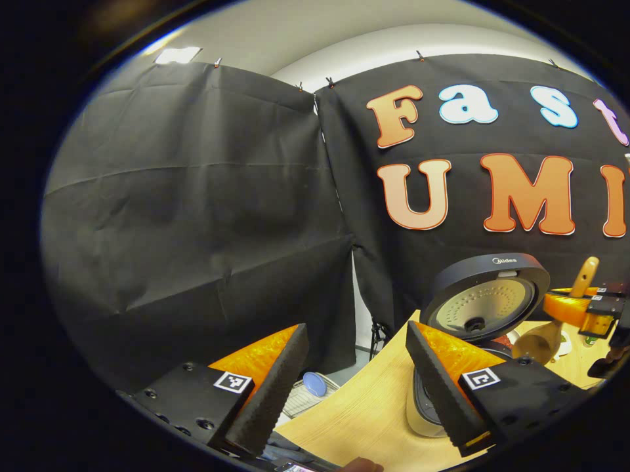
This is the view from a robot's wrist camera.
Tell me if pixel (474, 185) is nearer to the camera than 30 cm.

No

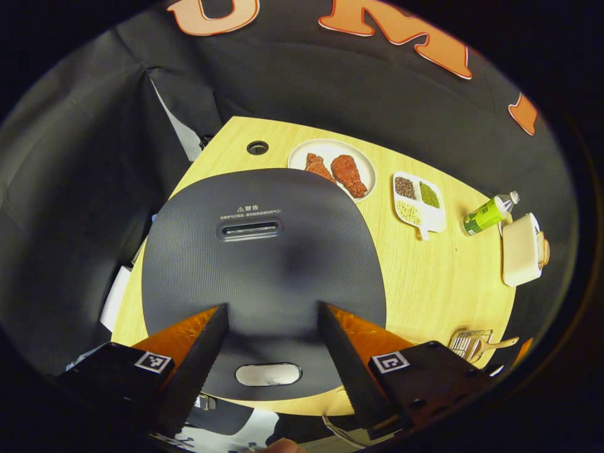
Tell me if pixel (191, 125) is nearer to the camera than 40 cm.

No

